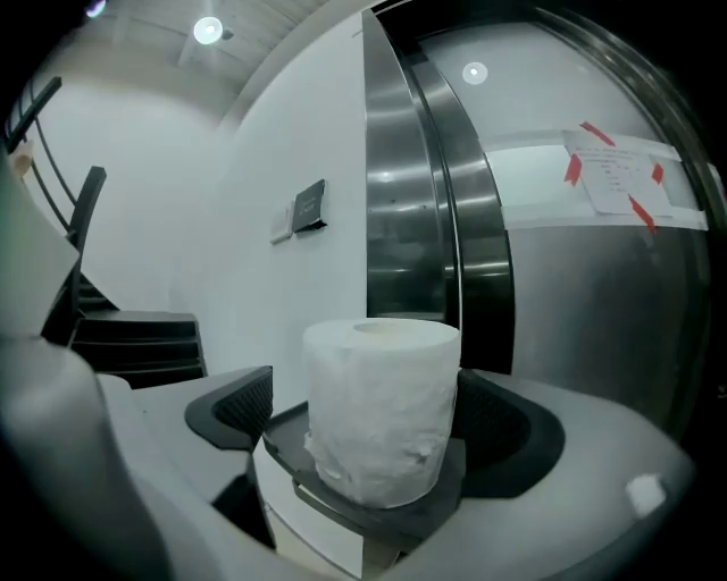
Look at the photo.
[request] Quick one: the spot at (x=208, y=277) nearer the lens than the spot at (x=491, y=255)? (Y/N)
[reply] N
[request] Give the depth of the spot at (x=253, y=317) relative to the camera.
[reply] I'd estimate 417 millimetres.
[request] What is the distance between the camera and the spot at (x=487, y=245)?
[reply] About 284 millimetres from the camera.
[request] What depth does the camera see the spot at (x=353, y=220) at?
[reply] Somewhere near 248 millimetres.
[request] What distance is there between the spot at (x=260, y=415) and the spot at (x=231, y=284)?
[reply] It's about 660 millimetres.
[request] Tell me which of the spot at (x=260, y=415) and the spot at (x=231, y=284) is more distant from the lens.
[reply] Probably the spot at (x=231, y=284).
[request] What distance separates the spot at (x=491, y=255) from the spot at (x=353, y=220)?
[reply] Somewhere around 264 millimetres.
